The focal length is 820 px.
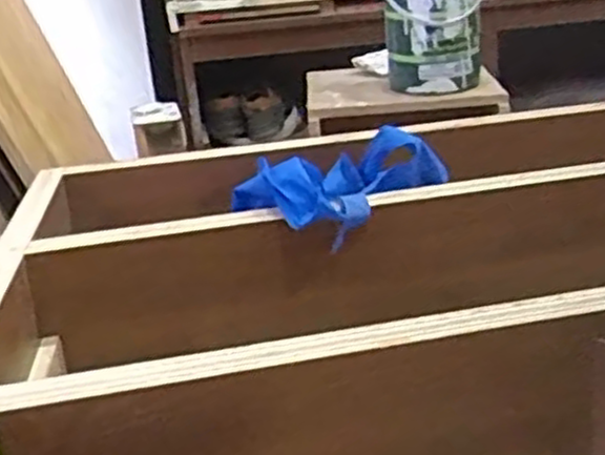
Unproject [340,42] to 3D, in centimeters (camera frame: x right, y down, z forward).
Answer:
(7.7, -37.2, 162.1)

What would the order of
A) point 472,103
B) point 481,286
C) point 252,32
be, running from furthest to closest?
point 252,32 → point 472,103 → point 481,286

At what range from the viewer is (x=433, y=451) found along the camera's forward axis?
66.8 cm

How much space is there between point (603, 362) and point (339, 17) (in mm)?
1143

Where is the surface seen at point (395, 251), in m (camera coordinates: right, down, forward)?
(0.097, 0.025, 0.848)

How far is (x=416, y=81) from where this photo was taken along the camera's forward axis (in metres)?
1.365

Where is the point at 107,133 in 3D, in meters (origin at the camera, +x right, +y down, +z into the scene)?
(-0.403, -0.194, 1.699)

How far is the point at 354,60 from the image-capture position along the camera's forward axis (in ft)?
5.087

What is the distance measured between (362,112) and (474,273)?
1.740 ft

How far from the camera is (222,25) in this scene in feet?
5.663

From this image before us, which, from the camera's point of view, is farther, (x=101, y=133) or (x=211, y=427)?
(x=101, y=133)

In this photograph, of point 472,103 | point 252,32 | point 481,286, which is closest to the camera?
point 481,286

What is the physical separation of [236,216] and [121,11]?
103.2 centimetres

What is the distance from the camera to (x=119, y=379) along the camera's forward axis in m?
0.603

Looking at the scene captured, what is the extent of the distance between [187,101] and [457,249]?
1066mm

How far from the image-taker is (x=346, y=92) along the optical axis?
1.355 meters

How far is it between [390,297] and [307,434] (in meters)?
0.233

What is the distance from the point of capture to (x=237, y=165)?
3.191 ft

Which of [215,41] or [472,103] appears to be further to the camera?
[215,41]

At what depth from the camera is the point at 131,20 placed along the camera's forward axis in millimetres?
1731

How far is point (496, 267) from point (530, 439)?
0.199m

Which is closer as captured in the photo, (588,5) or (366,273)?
(366,273)

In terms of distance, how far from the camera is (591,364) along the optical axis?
2.018 ft
